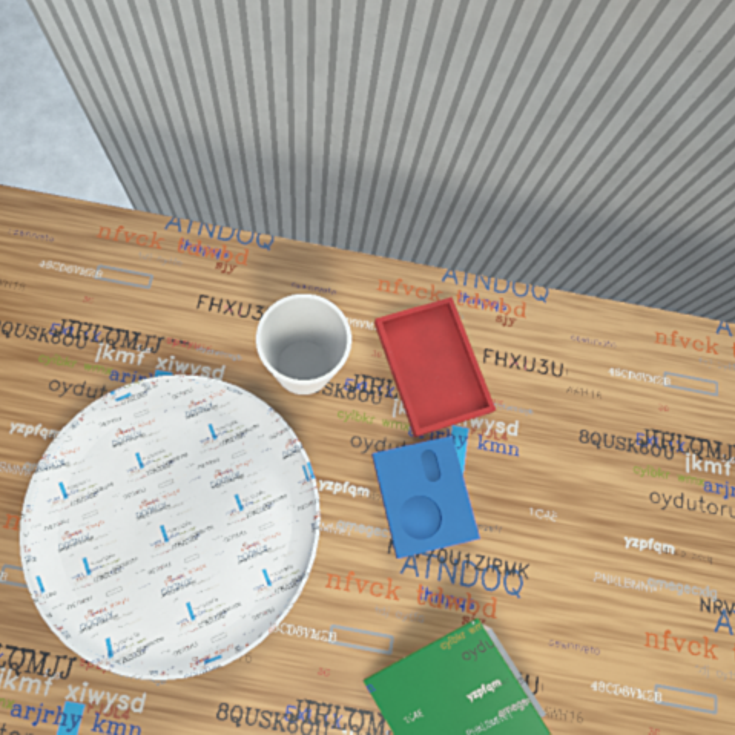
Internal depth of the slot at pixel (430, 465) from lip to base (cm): 0.5
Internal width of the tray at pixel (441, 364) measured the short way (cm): 7.0
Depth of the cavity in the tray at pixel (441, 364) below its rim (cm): 0.9
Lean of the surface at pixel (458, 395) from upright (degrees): 90
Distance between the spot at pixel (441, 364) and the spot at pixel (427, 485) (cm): 11.8
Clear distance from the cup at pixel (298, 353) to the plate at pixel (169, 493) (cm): 2.3
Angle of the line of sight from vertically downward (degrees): 17
